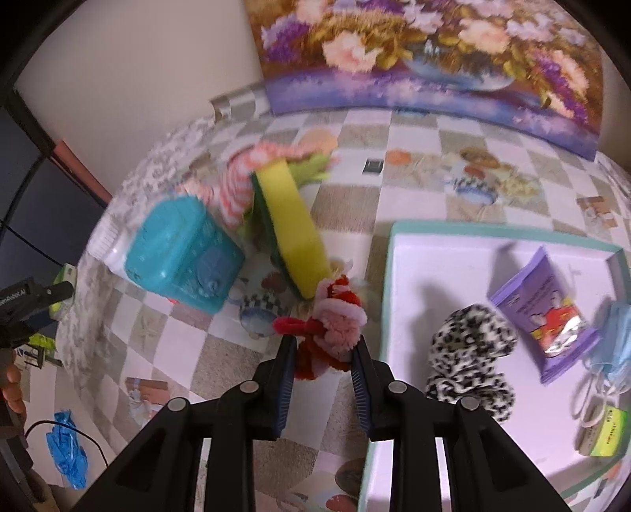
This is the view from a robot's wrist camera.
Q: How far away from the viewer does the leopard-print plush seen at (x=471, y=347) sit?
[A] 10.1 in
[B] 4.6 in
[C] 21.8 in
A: B
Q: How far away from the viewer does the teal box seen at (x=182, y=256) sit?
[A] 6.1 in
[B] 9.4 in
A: A
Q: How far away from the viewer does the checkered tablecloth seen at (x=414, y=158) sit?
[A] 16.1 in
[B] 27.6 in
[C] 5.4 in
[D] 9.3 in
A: D
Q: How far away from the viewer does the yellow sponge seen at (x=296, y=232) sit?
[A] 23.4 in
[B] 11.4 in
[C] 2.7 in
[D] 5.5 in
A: D
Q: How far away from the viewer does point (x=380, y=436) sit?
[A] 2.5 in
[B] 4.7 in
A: A
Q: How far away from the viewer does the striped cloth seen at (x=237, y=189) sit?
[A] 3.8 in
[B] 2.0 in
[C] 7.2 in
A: C
